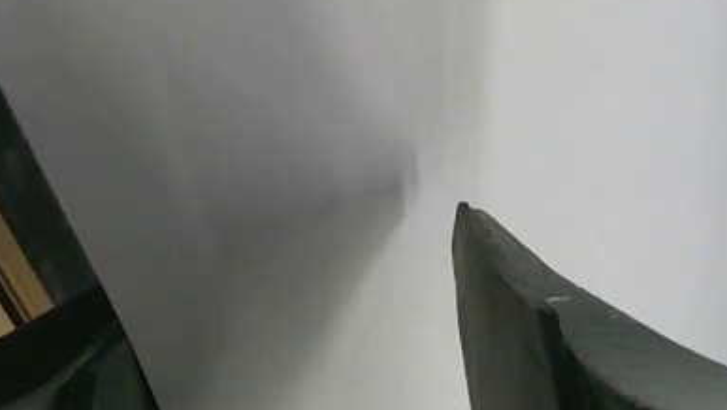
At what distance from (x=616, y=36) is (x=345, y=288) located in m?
0.088

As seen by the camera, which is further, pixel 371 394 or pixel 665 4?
pixel 371 394

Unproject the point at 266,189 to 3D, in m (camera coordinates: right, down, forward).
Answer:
(-0.020, -0.004, 0.170)

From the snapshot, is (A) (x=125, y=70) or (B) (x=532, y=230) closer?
(A) (x=125, y=70)

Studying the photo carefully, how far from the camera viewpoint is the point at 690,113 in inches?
8.68

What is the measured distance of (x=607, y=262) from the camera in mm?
241

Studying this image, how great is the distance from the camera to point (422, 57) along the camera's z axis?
0.560 ft

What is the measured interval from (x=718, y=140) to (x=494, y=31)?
0.307 ft

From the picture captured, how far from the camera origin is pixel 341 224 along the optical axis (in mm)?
185

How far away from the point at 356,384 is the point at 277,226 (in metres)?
0.064

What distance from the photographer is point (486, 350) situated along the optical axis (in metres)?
0.118

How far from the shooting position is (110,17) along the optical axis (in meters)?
0.135

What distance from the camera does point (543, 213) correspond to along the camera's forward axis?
0.711ft

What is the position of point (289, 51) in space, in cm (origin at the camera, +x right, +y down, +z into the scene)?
(-1.4, -3.0, 15.5)

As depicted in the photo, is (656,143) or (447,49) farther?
(656,143)

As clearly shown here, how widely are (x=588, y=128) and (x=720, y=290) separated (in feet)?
0.340

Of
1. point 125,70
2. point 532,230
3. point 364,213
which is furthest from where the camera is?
point 532,230

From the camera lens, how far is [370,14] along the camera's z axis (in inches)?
6.25

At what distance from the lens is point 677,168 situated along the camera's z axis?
23.0 cm

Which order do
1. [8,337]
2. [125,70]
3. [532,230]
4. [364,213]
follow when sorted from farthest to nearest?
[532,230] → [364,213] → [125,70] → [8,337]

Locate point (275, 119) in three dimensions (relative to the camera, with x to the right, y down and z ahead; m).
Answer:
(-0.018, -0.017, 0.162)

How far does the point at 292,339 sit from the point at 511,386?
102 mm
